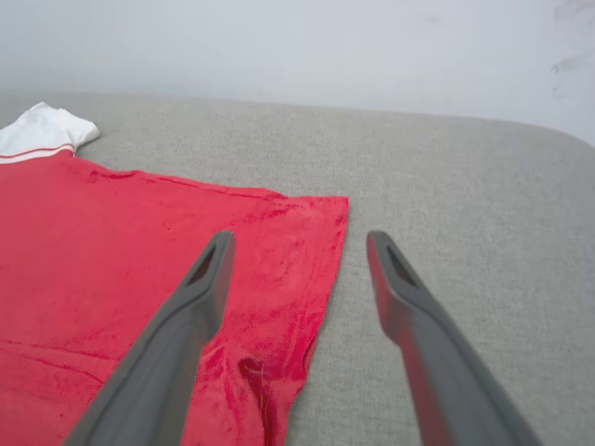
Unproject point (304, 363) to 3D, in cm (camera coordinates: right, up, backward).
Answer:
(0.4, -8.5, -20.2)

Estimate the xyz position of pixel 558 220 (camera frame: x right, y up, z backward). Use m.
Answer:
(0.227, 0.002, -0.286)

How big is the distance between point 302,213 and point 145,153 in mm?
190

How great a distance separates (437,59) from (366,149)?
0.899ft

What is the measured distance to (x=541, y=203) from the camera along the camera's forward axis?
0.982 feet

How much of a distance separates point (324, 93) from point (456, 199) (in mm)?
361

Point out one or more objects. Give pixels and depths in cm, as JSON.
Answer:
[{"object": "garment", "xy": [86, 252], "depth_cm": 25.9}]

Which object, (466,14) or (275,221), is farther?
(466,14)

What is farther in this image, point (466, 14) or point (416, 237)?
point (466, 14)

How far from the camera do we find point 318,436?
0.182m

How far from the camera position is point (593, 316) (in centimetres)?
22.5

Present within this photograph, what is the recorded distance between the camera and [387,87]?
552 millimetres

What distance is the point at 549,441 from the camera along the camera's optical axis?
178mm

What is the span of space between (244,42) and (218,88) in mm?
102

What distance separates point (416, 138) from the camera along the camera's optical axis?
371mm

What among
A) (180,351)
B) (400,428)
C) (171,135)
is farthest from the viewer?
(171,135)

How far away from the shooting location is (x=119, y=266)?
0.249m

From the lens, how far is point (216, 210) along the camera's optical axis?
0.931 ft
